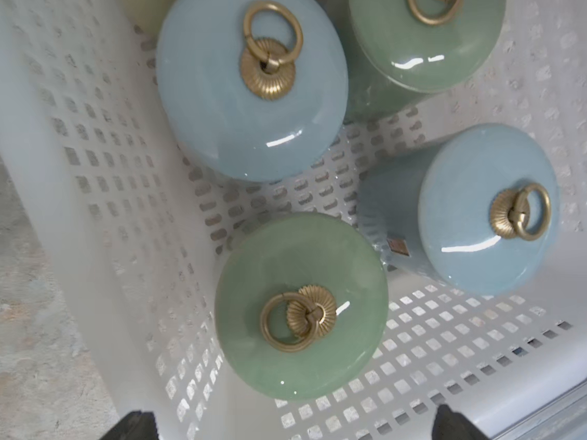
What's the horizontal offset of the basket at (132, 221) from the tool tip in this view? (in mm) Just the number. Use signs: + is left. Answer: +74
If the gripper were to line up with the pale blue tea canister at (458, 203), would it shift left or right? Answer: right
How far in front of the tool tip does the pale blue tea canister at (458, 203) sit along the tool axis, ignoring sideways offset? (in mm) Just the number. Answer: 92
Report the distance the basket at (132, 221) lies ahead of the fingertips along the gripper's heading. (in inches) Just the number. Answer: 3.0
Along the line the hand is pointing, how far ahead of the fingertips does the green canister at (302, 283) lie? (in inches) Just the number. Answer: 2.2
